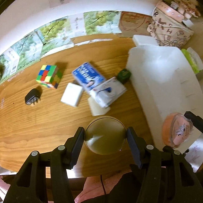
Not the pixel distance, the real one: how far is the colour cube located at (48, 76) from the white charger block located at (72, 97)? (in cm) Answer in JSON.
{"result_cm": 9.1}
How long would a straight line from the round olive-gold tin located at (105, 135) to the white packet located at (107, 92) be? (in cm) Answer in JSON.
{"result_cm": 14.0}
What's the distance to the green cube located at (124, 76) from the camera position? (in cm) Answer in JSON.
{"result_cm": 24.9}
Which object, the surface at (71, 91) or the dispenser located at (177, 130), has more distance to the camera? Answer in JSON.
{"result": "surface at (71, 91)"}
Tell me the distance from the viewpoint to the wooden table located at (26, 124). (in cm) Answer in JSON.
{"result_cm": 25.1}
Is the colour cube located at (48, 76) more than 10 centimetres from where the picture was taken? Answer in JSON.
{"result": true}
